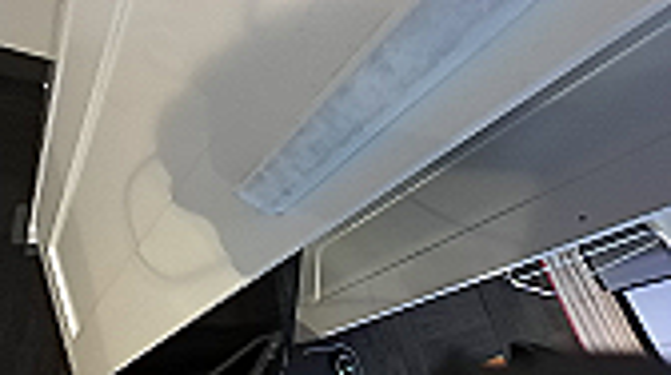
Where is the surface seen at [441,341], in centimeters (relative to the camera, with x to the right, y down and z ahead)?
(48.6, 63.5, 157.2)

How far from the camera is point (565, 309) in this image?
8.075 ft

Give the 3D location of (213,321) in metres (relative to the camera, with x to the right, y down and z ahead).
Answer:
(-0.344, 0.365, 1.049)

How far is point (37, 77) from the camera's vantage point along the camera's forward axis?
1027 mm

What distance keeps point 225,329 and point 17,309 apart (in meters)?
0.492

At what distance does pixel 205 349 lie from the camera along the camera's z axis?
39.33 inches

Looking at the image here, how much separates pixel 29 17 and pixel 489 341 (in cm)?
213.4

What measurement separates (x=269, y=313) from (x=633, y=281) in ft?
10.557

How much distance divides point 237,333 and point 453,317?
1081 mm

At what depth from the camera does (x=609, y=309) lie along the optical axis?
2.968 m

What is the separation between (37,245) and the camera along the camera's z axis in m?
0.837

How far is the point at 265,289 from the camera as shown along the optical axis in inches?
47.72

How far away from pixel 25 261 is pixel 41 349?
20.8 centimetres

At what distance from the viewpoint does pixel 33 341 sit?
2.559 ft

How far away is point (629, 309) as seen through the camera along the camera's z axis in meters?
3.122

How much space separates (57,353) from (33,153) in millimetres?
512

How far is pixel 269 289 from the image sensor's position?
1.222 m

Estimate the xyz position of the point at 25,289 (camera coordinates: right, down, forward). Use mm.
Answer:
(-697, 211, 813)
